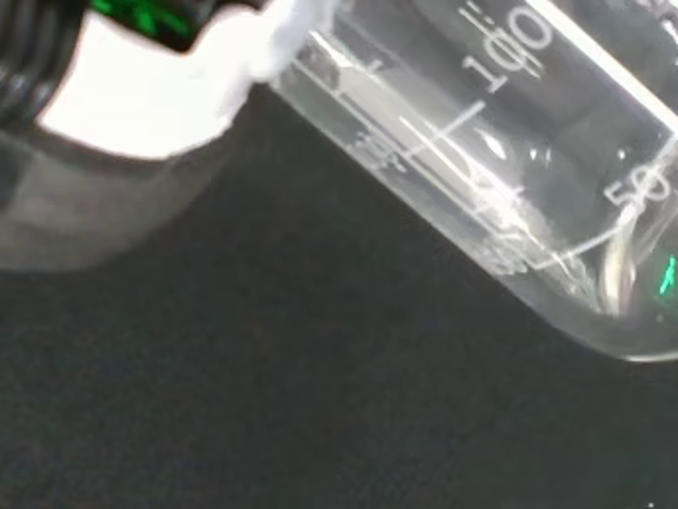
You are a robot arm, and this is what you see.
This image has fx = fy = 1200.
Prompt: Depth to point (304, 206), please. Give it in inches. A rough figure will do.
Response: Looks like 10 in.

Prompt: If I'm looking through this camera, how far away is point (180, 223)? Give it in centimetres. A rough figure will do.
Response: Approximately 26 cm.

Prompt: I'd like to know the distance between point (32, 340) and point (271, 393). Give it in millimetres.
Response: roughly 51 mm

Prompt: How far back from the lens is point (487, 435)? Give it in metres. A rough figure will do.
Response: Roughly 0.27 m from the viewpoint.

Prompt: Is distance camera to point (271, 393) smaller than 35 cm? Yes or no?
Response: yes

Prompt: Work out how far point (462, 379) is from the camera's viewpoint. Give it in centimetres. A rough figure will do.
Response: Somewhere near 27 cm.

